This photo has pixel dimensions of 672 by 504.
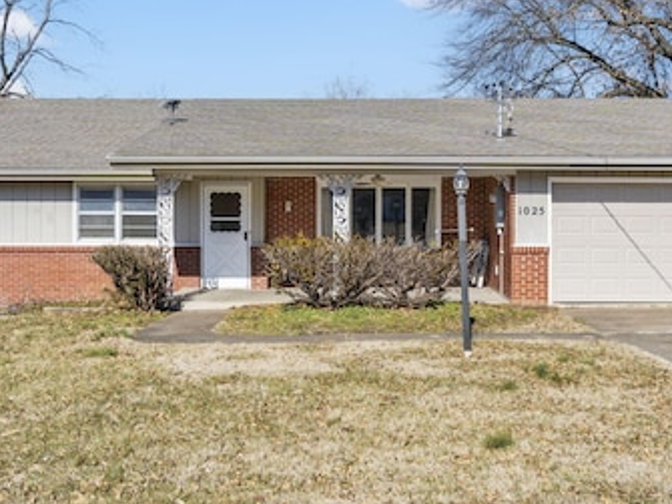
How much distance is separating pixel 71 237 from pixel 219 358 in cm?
689

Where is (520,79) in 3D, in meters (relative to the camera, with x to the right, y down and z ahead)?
(5.77, -5.40, 25.92)

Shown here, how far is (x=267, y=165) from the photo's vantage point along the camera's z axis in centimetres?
1363

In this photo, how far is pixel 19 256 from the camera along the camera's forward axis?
49.5 feet

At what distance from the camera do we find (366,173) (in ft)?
45.7

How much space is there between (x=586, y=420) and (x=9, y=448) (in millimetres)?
4278

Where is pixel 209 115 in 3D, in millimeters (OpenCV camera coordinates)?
(-2529, -2739, 16830)

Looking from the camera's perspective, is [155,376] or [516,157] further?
[516,157]

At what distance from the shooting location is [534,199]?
538 inches

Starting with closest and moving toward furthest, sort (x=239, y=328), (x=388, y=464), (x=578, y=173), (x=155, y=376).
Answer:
(x=388, y=464) < (x=155, y=376) < (x=239, y=328) < (x=578, y=173)

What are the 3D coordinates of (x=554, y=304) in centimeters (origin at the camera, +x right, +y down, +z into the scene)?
(358, 85, 1366)

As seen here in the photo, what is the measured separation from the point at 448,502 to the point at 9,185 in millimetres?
12371

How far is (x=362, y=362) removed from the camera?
8.92 meters

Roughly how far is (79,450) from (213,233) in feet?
32.9

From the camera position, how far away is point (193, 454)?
5.79 m

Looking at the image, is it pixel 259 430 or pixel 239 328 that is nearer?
pixel 259 430

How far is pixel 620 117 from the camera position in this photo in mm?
16027

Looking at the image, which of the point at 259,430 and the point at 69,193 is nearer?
the point at 259,430

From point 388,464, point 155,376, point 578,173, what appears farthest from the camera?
point 578,173

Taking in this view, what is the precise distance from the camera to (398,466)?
5.44 m

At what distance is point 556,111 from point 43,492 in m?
13.9

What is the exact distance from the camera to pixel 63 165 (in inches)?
581

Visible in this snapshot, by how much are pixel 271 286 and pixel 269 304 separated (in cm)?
222
